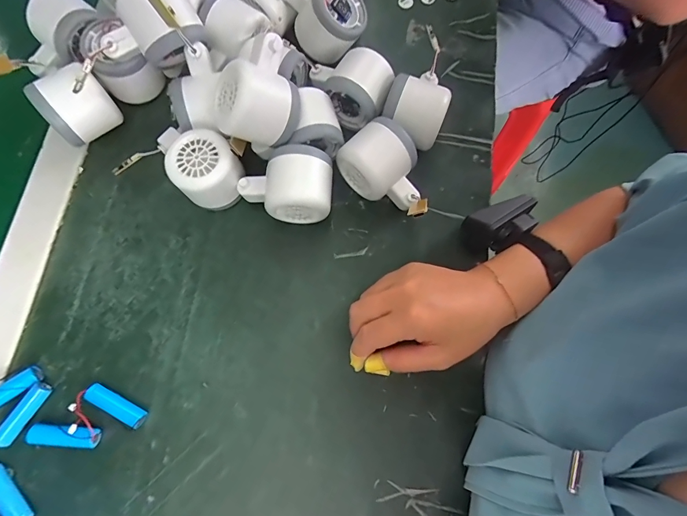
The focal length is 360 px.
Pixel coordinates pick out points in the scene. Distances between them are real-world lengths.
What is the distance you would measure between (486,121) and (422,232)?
13.8cm

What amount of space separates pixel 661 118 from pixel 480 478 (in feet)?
3.906

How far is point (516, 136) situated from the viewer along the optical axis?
2.781 ft

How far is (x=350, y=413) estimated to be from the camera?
315 mm

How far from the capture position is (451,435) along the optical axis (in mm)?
311

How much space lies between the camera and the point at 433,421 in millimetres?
313

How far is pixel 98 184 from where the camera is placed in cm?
35.5

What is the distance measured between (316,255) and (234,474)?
7.74 inches

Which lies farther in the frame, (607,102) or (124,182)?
(607,102)

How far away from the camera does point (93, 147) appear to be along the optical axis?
1.186 ft

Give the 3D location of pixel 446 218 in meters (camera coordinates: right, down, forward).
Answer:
(0.102, -0.039, 0.360)

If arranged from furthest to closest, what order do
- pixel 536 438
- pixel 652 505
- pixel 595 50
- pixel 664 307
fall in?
pixel 595 50 → pixel 536 438 → pixel 664 307 → pixel 652 505

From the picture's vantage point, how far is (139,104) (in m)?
0.374

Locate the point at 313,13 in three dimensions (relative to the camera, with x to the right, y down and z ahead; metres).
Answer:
(-0.029, -0.232, 0.344)

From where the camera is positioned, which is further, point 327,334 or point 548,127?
point 548,127

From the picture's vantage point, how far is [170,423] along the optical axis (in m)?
0.305

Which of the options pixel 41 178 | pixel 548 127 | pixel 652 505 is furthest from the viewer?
pixel 548 127

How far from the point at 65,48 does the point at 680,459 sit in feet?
1.782

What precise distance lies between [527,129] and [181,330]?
83.8cm

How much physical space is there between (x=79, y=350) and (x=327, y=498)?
24.6cm

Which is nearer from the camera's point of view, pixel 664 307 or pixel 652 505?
pixel 652 505

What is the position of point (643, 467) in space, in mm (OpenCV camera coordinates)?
(157, 110, 190)

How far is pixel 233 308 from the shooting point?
32.8cm
